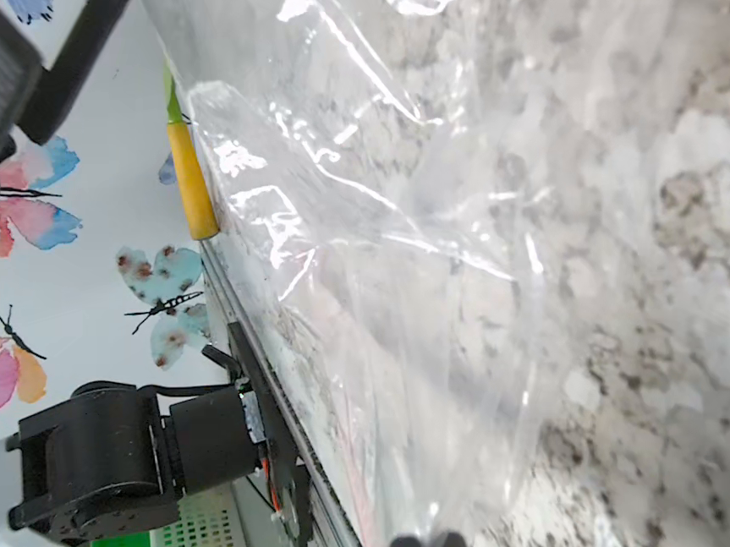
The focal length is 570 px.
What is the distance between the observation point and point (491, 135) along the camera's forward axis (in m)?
0.120

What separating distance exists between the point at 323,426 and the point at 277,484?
105mm

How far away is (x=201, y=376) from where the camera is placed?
0.757m

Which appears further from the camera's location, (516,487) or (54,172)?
(54,172)

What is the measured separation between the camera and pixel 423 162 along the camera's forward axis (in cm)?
14.7

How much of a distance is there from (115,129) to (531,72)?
0.599 metres

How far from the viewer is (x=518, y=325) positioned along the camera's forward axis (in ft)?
0.418

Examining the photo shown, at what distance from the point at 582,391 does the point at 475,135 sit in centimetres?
5.6

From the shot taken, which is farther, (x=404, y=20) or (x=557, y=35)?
(x=404, y=20)

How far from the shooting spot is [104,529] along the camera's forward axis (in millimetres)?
376

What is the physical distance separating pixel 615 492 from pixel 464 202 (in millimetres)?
67

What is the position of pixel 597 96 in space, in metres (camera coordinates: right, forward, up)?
(0.040, 0.093, 0.028)

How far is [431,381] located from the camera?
0.173m

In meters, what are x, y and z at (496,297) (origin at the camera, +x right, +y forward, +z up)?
(0.032, 0.133, -0.005)

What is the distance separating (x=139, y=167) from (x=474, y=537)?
0.576 metres

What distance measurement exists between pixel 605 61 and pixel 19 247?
66.8 centimetres

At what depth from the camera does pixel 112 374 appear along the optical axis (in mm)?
713

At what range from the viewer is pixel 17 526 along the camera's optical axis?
0.353m

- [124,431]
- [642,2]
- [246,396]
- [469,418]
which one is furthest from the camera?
[246,396]

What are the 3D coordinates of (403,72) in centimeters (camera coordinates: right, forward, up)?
(1.1, 14.5, 4.9)

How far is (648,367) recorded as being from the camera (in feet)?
0.313

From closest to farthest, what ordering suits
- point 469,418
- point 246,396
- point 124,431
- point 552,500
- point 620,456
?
point 620,456 → point 552,500 → point 469,418 → point 124,431 → point 246,396

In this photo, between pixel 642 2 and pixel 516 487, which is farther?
pixel 516 487
